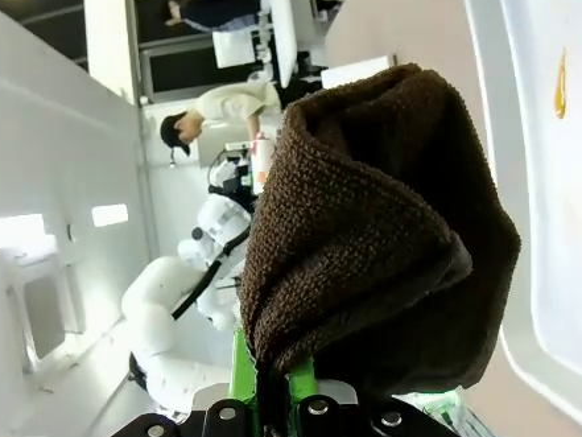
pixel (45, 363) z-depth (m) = 2.75
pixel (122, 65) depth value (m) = 5.13
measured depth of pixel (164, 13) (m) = 5.35
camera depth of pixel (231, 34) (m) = 5.04
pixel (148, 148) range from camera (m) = 5.41
